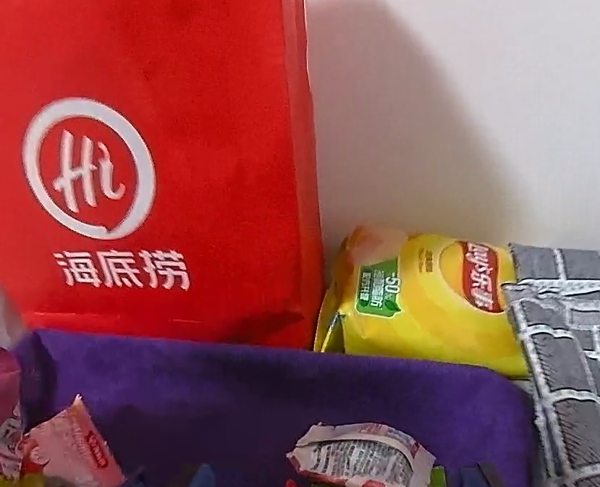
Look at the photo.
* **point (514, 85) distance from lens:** 28.1 centimeters
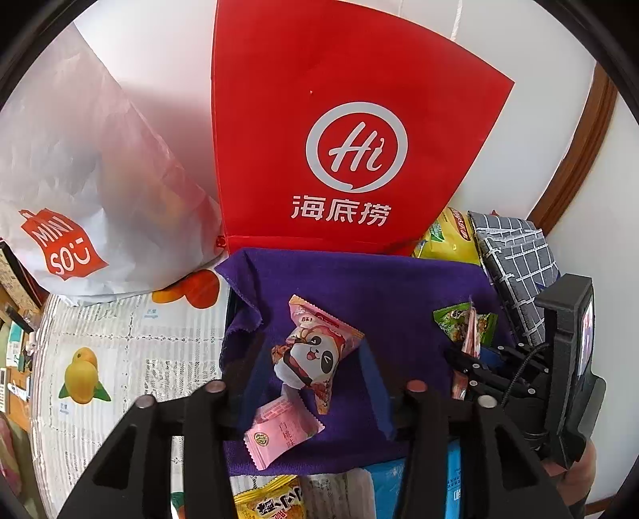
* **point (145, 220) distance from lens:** 16.1 centimeters
